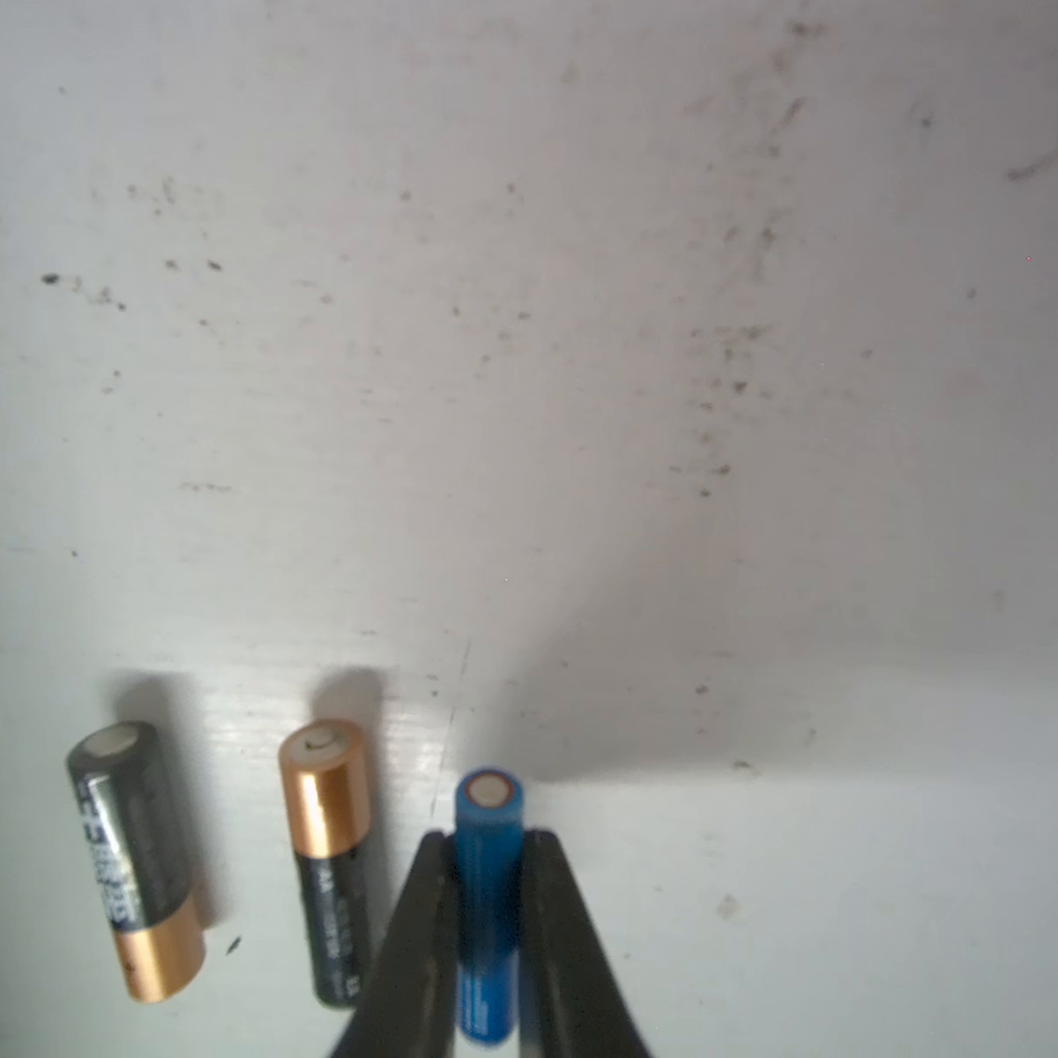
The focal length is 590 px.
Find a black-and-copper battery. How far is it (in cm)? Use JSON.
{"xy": [122, 780], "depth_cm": 9.9}
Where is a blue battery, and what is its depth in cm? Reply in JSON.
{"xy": [492, 795], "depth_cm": 8.6}
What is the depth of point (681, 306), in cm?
8.4
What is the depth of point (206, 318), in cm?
8.8
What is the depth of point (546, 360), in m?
0.087
